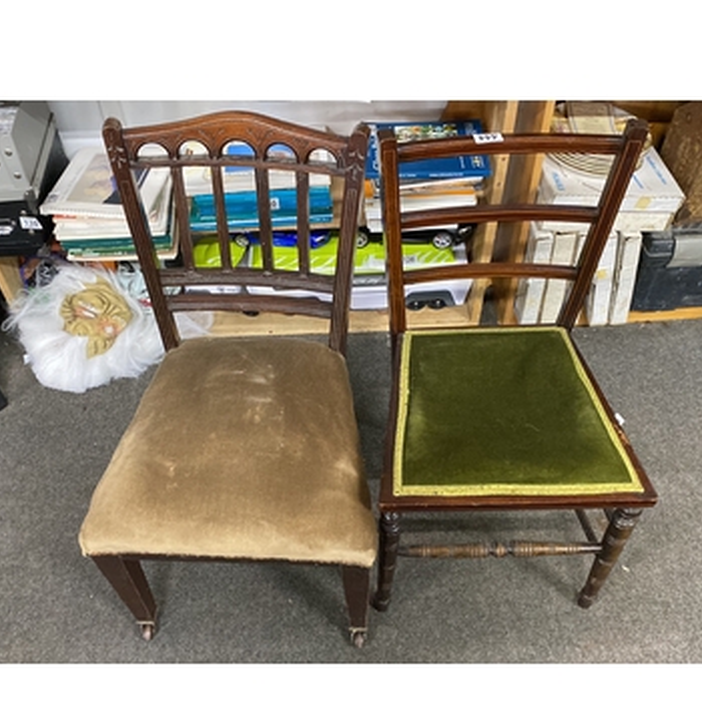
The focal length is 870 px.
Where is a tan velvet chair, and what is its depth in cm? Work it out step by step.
Pixel: (229, 390)
Edges: (233, 558), (249, 113)
Apparent size = √((249 - 233)² + (558 - 113)²) = 445 px
Physical size ≈ 72.8 cm
Depth = focal length · physical size / apparent size = 870 · 72.8 / 445 = 142.3 cm
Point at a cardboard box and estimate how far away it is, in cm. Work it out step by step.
Pixel: (636, 203)
Edges: (538, 189), (684, 197)
Apparent size = √((684 - 538)² + (197 - 189)²) = 146 px
Physical size ≈ 32.9 cm
Depth = focal length · physical size / apparent size = 870 · 32.9 / 146 = 196.0 cm
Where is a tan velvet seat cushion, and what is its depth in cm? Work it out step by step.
Pixel: (239, 460)
Edges: (93, 496), (358, 432)
Apparent size = √((358 - 93)² + (496 - 432)²) = 273 px
Physical size ≈ 44.0 cm
Depth = focal length · physical size / apparent size = 870 · 44.0 / 273 = 140.2 cm
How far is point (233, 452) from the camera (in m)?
1.42
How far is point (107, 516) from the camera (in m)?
1.38
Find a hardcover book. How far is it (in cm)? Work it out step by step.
Pixel: (430, 165)
Edges: (368, 147), (488, 157)
Apparent size = √((488 - 368)² + (157 - 147)²) = 120 px
Physical size ≈ 25.9 cm
Depth = focal length · physical size / apparent size = 870 · 25.9 / 120 = 187.8 cm
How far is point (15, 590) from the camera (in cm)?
171.7
